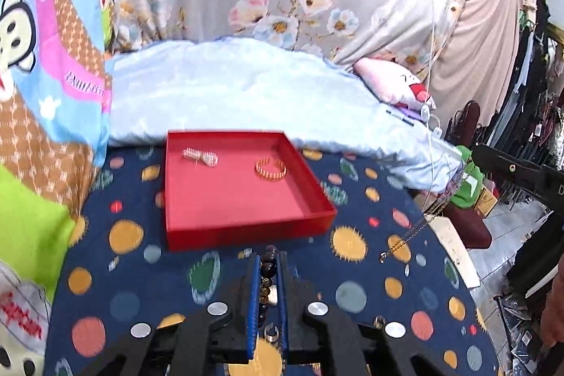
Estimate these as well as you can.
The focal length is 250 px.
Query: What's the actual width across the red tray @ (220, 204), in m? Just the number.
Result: 0.256
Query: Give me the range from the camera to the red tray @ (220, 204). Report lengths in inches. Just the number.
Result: 15.5
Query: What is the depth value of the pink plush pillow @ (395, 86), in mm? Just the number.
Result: 991
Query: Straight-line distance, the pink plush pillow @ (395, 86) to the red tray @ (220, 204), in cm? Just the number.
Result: 104.1
